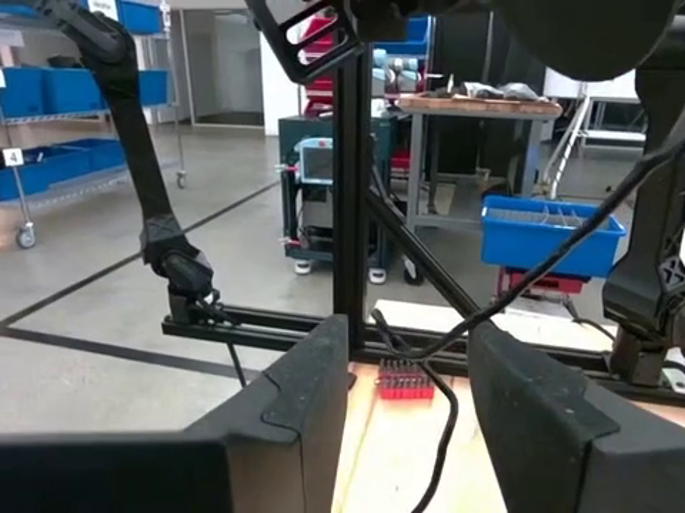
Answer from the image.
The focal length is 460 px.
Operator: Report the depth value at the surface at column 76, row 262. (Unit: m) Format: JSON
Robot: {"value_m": 2.78}
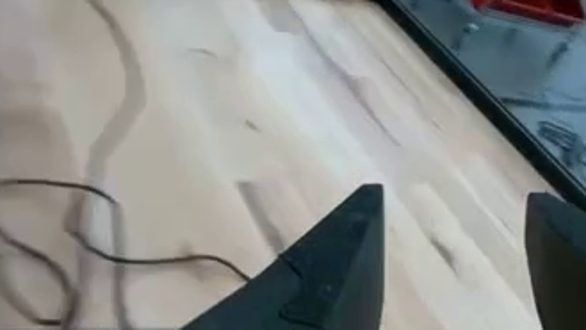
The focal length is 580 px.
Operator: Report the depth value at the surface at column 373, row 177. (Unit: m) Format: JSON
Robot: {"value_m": 0.46}
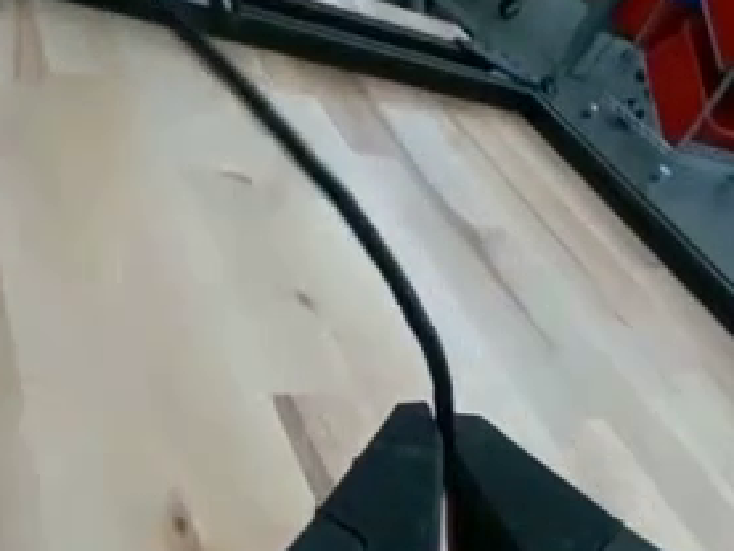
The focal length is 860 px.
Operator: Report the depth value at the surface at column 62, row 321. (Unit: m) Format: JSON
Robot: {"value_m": 0.31}
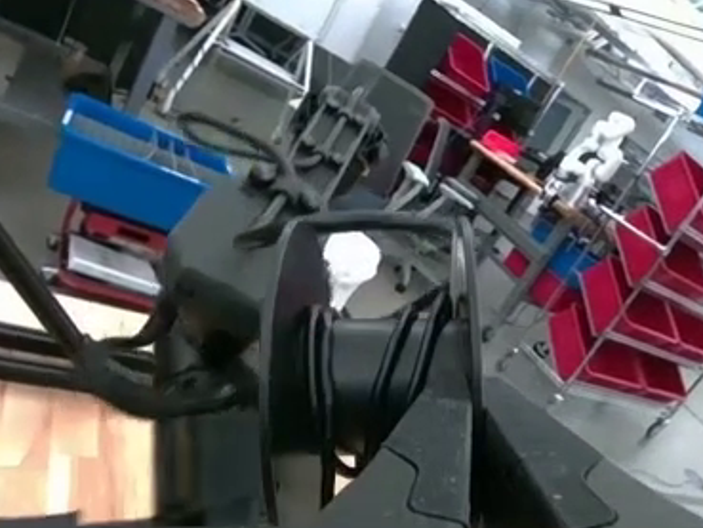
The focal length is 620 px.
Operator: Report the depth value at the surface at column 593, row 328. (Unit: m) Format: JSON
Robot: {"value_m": 3.18}
